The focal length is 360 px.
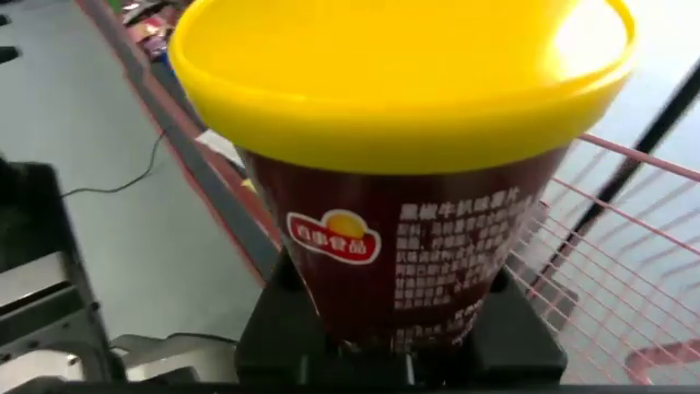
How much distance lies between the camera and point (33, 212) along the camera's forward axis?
1.573 feet

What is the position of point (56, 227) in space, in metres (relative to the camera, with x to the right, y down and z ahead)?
(-0.395, 0.042, 0.475)

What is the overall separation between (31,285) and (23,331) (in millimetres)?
49

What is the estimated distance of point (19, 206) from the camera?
1.596 ft

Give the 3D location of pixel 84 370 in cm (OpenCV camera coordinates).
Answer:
(-28.4, 18.8, 37.8)

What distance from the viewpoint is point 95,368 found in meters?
0.381

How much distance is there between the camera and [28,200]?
496 millimetres

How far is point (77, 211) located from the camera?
4.113ft

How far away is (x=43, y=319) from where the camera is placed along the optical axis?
398 mm

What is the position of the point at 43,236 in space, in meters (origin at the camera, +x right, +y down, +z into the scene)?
(-0.395, 0.053, 0.454)

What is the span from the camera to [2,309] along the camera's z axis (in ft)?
1.266

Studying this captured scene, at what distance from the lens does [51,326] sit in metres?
0.399

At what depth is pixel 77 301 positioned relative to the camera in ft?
1.363
